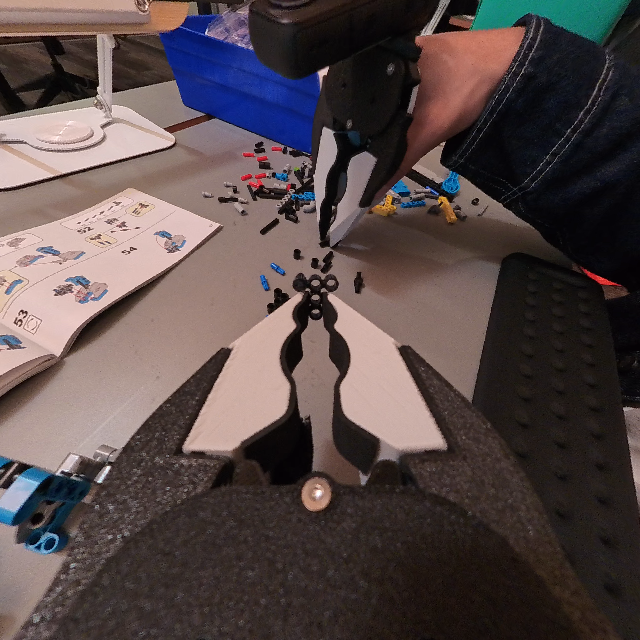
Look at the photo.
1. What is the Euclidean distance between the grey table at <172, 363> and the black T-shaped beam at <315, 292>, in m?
0.131
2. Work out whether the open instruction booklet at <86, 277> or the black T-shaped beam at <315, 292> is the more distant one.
open instruction booklet
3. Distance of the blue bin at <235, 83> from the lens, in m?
0.393
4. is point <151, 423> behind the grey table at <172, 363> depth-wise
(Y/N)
N
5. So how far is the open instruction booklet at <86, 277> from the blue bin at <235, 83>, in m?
0.363
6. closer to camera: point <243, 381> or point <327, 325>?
point <243, 381>
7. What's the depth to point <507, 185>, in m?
0.242
